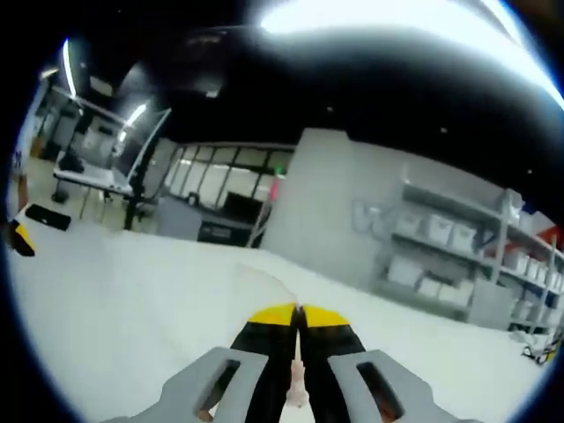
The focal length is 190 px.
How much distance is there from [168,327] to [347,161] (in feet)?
9.272

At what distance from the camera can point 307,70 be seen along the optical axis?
187.5cm

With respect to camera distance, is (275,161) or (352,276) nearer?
(352,276)

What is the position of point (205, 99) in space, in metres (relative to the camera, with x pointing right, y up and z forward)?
(-0.226, 0.311, 0.379)

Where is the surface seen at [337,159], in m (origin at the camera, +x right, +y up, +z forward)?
(0.678, 0.879, 2.686)

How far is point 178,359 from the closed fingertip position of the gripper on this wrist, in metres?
0.185

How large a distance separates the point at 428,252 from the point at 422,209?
59.4cm

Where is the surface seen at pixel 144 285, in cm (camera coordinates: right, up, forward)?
(-27.0, -12.2, 24.4)

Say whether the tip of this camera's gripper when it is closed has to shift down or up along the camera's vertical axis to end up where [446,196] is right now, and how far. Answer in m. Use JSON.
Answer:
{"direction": "up", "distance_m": 0.288}

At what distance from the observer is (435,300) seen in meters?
1.497

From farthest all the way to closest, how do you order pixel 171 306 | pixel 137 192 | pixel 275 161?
pixel 275 161 > pixel 137 192 > pixel 171 306

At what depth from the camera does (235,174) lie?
13.226 ft

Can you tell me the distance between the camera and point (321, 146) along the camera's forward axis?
2789 millimetres

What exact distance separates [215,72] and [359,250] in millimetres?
2464

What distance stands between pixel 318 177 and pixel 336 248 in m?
1.062

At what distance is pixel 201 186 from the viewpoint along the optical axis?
441.4 cm

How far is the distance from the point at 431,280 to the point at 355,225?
1.290 m

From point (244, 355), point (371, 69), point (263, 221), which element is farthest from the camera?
point (263, 221)

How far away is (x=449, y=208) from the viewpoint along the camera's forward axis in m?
1.726

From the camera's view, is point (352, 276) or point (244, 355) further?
point (352, 276)

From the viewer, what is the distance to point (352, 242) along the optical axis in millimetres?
2443

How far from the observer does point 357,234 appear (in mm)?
2440

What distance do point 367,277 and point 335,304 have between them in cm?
197.5

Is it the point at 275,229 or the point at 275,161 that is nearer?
the point at 275,229

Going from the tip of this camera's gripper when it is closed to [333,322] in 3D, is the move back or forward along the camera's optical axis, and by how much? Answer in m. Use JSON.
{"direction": "back", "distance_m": 0.044}

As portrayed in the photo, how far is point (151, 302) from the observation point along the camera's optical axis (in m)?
0.214

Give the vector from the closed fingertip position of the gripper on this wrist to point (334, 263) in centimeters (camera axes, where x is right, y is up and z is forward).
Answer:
(56.6, -57.4, 233.8)
